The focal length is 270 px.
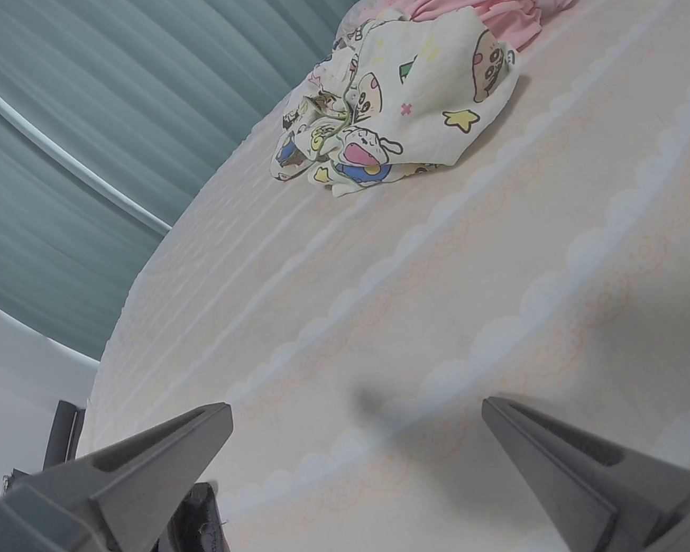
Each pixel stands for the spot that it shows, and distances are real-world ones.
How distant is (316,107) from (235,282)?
0.226 metres

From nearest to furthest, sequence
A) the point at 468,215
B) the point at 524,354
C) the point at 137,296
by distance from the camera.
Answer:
the point at 524,354, the point at 468,215, the point at 137,296

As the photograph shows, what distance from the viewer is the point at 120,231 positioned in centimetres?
137.1

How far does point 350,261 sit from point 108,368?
40.81 inches

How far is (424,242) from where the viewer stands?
157mm

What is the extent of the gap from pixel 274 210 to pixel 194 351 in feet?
0.649

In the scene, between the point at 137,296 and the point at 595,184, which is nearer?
the point at 595,184

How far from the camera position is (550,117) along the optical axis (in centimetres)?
13.5

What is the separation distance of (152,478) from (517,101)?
0.272 m

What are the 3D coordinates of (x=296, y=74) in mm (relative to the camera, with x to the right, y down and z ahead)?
(-253, -1039, 1210)

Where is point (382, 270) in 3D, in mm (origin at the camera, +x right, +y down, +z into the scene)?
(23, -3, 168)

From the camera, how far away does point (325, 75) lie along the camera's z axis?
0.896 feet

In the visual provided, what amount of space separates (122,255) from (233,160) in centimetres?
120.4

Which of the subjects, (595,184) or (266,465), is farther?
(266,465)

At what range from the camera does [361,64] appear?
21.5 cm

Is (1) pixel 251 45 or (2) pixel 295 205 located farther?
(1) pixel 251 45

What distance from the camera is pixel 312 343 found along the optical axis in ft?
0.577

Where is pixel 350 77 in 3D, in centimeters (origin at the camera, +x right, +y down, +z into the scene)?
(0.5, -21.2, 25.3)

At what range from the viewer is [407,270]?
155 mm

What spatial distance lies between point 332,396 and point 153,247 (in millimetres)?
1818

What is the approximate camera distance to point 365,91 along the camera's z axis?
0.206m

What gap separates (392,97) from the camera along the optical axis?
186 millimetres

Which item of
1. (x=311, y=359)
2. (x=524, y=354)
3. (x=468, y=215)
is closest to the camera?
(x=524, y=354)
